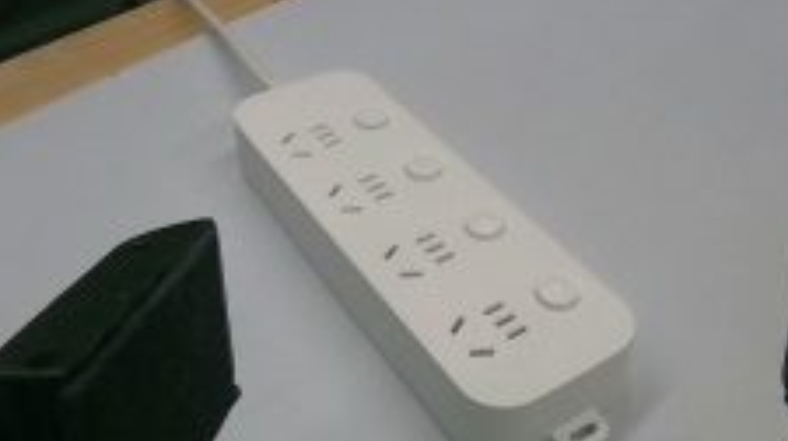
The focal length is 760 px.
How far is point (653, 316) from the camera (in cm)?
29.6
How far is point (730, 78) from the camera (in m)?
0.416
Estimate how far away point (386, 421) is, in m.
0.262
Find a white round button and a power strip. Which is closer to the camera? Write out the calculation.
White round button: at (485, 222), depth ≈ 28.3 cm
Power strip: at (499, 327), depth ≈ 25.0 cm
Comparison: 25.0 < 28.3
Answer: power strip
